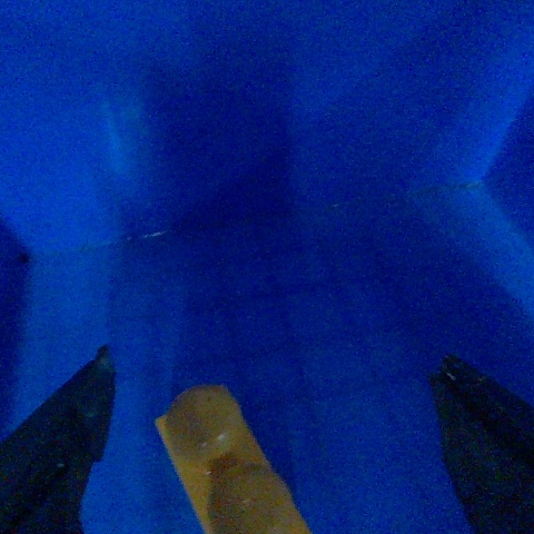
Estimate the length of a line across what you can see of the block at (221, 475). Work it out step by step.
Actual size ≈ 3.0 cm
Opposite edges: (187, 493), (263, 454)
Apparent size = √((263 − 187)² + (493 − 454)²) = 85 px
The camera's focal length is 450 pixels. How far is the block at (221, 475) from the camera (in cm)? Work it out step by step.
Depth = focal length × actual size ÷ apparent size = 450 × 3.0 ÷ 85 = 15.9 cm
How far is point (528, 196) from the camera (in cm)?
26.7
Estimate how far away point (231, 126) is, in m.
0.235
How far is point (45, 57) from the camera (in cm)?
19.3
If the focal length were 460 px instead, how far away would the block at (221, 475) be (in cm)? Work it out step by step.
Depth = focal length × actual size ÷ apparent size = 460 × 3.0 ÷ 85 = 16.2 cm
